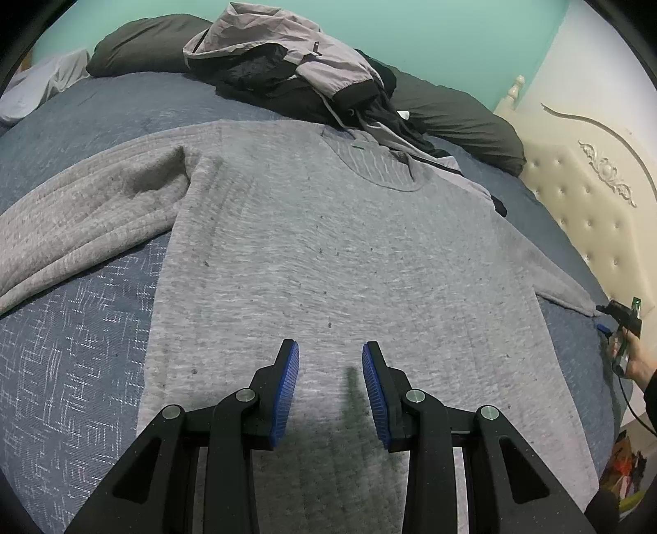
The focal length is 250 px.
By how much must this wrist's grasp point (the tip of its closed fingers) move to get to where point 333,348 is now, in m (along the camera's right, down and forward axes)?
(0.003, 0.006, 0.016)

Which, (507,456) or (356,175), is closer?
(507,456)

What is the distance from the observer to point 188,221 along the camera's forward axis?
5.45 inches

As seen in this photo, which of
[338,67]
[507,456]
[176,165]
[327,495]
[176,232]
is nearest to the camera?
[507,456]

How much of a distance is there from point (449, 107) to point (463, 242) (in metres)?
0.75

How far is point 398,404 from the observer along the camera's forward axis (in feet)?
0.24

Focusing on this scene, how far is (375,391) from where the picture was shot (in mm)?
88

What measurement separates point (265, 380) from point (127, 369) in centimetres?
8.6

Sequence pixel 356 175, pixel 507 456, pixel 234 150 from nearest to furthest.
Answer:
pixel 507 456, pixel 234 150, pixel 356 175

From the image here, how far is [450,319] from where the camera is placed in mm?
196

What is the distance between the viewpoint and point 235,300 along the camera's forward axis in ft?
0.45

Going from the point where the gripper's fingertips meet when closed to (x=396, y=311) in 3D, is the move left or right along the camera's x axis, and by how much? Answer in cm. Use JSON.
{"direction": "right", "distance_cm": 5.0}

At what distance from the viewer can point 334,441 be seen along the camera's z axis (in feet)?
0.37

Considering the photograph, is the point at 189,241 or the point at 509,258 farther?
the point at 509,258

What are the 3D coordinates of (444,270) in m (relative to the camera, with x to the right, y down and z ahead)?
(0.117, -0.009, 0.236)

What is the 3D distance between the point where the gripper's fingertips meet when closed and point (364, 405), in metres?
0.04

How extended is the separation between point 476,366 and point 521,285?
0.688ft

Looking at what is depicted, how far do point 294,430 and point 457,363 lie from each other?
0.433 feet

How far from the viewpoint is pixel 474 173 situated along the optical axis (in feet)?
2.08

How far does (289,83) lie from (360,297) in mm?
431

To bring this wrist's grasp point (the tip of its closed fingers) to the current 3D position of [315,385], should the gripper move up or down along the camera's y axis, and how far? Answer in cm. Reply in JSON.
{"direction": "down", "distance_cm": 2.2}

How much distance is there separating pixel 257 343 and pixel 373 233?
14.9 cm

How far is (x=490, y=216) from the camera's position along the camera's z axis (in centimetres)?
37.5

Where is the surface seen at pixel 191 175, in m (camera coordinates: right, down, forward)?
(-0.103, -0.078, 0.158)

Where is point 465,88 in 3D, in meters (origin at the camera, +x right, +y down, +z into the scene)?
(0.654, -0.919, 0.819)

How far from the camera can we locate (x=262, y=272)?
0.15 metres
